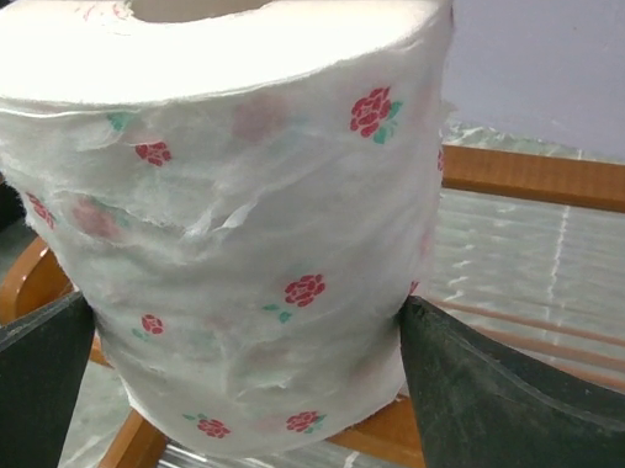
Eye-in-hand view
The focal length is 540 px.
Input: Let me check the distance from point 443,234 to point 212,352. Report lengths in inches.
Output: 13.0 in.
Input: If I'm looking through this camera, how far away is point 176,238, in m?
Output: 0.097 m.
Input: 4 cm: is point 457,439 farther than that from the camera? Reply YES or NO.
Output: YES.
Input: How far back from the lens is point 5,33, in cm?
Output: 10.2 cm.
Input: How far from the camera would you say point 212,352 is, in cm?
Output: 12.1 cm.
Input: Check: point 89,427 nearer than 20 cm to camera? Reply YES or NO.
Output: NO.
